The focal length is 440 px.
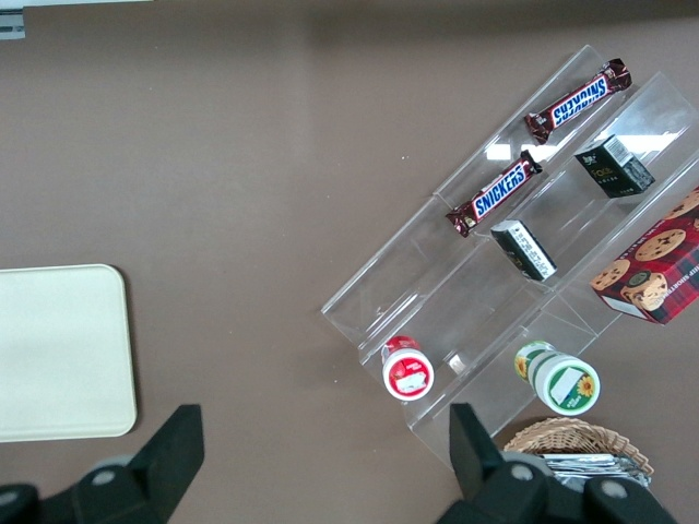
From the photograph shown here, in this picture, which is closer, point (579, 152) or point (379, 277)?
point (579, 152)

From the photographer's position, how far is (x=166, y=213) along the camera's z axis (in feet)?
2.015

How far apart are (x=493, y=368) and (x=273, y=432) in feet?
1.094

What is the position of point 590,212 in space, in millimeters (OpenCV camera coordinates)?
(325, -65, 605)

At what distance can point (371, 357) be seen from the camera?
0.589 m

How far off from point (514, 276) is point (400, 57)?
0.348 meters

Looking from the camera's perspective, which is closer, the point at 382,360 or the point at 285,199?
the point at 382,360

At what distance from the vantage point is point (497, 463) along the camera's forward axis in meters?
0.105

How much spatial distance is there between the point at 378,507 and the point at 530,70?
669mm

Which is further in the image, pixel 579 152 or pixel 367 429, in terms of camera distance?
pixel 367 429

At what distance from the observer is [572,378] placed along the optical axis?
38.0cm

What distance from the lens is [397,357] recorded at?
1.367 feet

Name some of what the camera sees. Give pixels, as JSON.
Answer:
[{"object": "cream rectangular tray", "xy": [60, 350]}]

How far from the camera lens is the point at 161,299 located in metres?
0.622

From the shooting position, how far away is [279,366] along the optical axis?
63.0cm

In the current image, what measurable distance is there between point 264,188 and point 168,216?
14.2 cm

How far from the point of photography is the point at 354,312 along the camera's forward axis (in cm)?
62.6

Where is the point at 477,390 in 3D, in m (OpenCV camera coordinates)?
(0.148, 0.161, 0.530)
